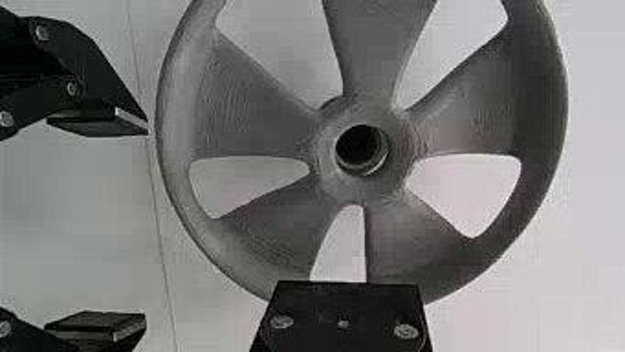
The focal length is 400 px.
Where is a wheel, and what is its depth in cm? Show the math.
Pixel: (492, 112)
Edge pixels: (158, 151), (559, 151)
Size in pixels = 559 - 158 = 401 px
Physical size ≈ 28.3 cm
Depth = focal length * physical size / size in pixels = 400 * 28.3 / 401 = 28.2 cm
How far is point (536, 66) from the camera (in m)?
0.27
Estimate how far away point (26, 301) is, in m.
0.45
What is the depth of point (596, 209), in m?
0.44
